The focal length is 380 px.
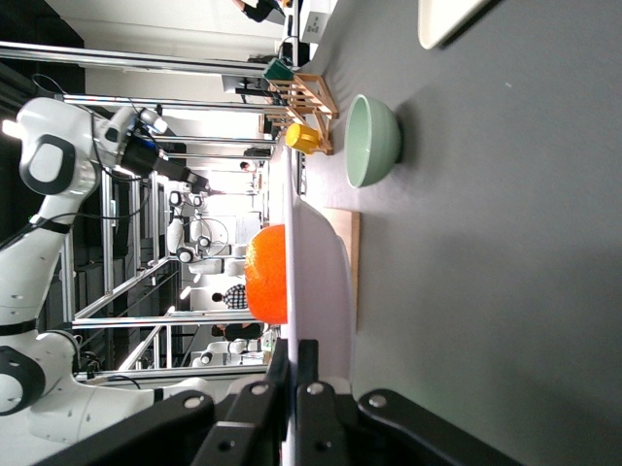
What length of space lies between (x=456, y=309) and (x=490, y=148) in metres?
0.161

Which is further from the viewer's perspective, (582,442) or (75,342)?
(75,342)

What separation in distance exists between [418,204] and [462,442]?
1.317ft

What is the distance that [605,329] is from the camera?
219 mm

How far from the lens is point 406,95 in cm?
50.9

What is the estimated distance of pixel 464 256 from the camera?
36.7 centimetres

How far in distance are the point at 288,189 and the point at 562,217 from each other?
19.3 cm

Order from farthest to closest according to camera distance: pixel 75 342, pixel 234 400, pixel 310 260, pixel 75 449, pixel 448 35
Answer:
pixel 75 342, pixel 448 35, pixel 310 260, pixel 234 400, pixel 75 449

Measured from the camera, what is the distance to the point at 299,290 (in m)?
0.167

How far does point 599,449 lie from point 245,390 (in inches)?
9.10

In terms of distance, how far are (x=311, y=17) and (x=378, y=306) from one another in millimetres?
927

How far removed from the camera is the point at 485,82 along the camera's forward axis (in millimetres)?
335

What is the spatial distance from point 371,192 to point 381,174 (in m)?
0.129

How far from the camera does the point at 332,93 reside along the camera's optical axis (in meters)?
0.966

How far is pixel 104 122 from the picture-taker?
71.4 centimetres

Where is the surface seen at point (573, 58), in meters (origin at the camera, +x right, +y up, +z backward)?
(0.169, 0.114, -0.242)

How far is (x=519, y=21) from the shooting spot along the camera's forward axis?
0.291m

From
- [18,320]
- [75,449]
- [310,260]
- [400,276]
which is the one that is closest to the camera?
[75,449]

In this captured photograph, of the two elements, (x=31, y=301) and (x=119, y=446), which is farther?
(x=31, y=301)

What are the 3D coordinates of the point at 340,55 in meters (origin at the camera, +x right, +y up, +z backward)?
(0.065, 0.429, -0.897)

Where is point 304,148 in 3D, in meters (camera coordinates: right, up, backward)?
(-0.024, 0.232, -1.011)

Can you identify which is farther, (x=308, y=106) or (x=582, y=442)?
(x=308, y=106)

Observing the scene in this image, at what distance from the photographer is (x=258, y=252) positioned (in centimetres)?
22.7
